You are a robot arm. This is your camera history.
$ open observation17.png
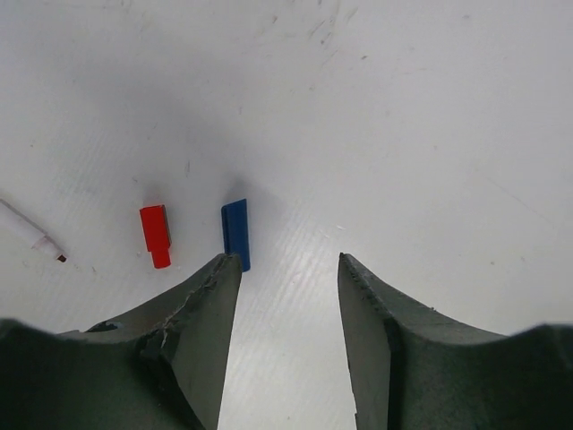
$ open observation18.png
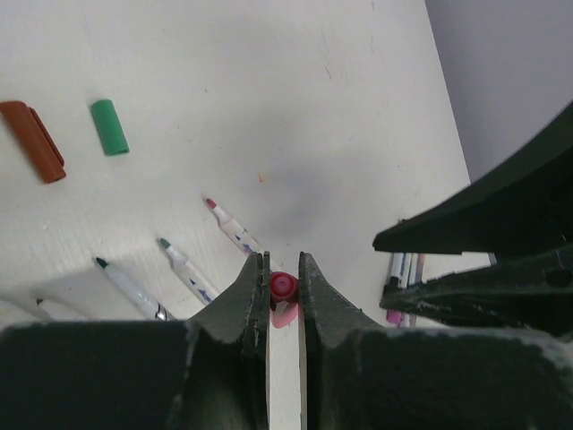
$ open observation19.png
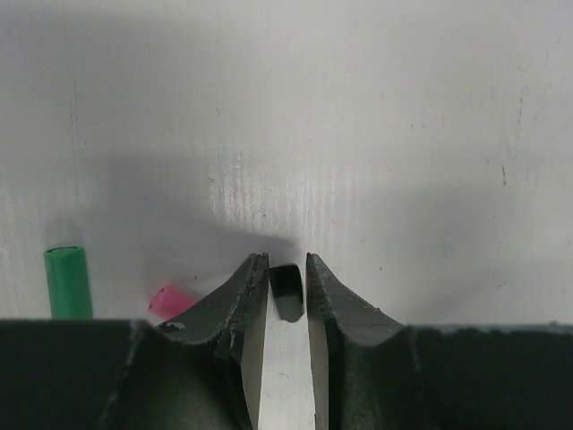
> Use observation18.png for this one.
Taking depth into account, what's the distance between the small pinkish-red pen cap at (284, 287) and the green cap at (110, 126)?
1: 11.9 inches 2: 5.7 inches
2
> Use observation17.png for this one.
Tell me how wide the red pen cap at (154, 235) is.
0.5 inches
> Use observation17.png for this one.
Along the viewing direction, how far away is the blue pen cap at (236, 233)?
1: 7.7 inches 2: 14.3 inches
1
